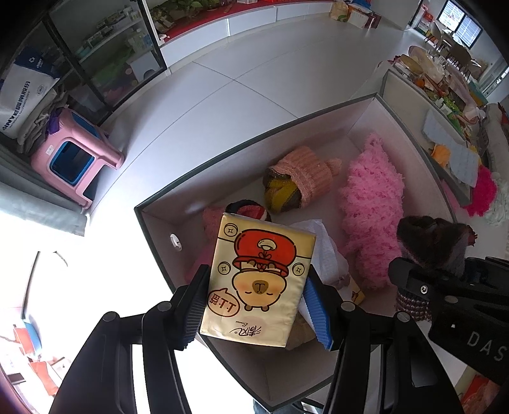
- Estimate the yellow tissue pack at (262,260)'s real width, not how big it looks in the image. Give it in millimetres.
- roughly 48 mm
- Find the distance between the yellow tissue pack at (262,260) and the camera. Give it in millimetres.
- roughly 96 mm
